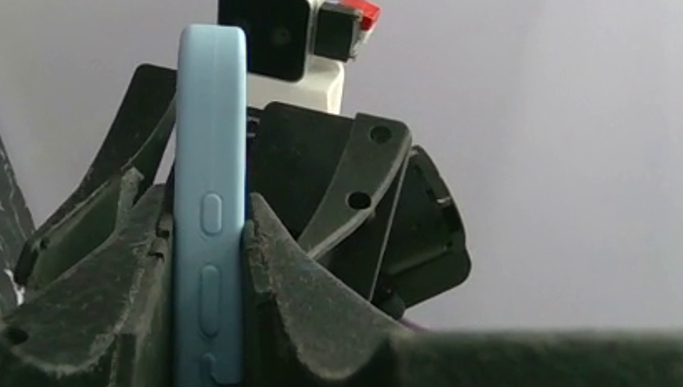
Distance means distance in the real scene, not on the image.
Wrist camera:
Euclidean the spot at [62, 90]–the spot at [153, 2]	158 millimetres
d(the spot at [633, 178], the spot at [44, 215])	641 millimetres
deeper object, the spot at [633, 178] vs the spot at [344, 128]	the spot at [633, 178]
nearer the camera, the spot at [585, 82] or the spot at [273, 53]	the spot at [273, 53]
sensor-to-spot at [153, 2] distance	848 millimetres
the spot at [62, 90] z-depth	839 millimetres
